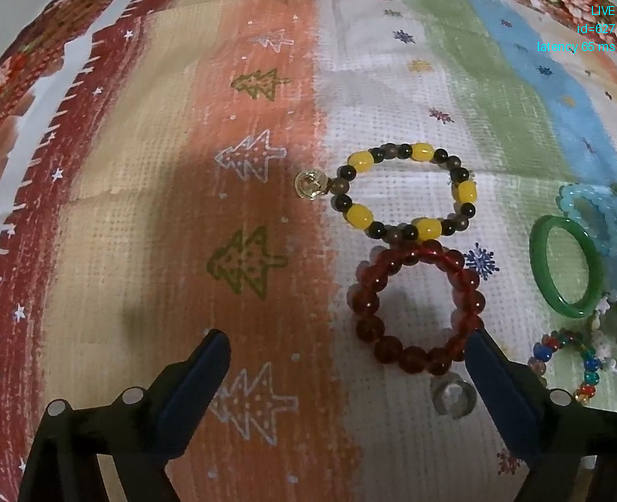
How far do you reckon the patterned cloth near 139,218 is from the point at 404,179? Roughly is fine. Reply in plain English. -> The real-world distance between the patterned cloth near 139,218 and the point at 404,179 is approximately 0.16 meters.
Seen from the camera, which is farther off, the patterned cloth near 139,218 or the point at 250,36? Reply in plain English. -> Between the patterned cloth near 139,218 and the point at 250,36, the one lying at greater depth is the point at 250,36.
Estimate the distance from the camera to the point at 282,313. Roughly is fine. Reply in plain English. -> The point at 282,313 has a depth from the camera of 0.15 meters.
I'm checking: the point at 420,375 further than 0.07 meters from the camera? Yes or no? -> Yes.
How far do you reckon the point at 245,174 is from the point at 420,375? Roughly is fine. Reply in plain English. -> In the real scene, the point at 245,174 and the point at 420,375 are separated by 0.15 meters, point to point.
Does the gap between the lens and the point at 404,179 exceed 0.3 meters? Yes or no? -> No.
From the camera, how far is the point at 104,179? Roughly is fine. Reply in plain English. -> From the viewpoint of this photo, the point at 104,179 is 0.18 meters away.
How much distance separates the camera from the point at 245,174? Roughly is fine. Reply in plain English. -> From the viewpoint of this photo, the point at 245,174 is 0.18 meters away.
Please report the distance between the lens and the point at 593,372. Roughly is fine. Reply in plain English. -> The camera is separated from the point at 593,372 by 0.13 meters.
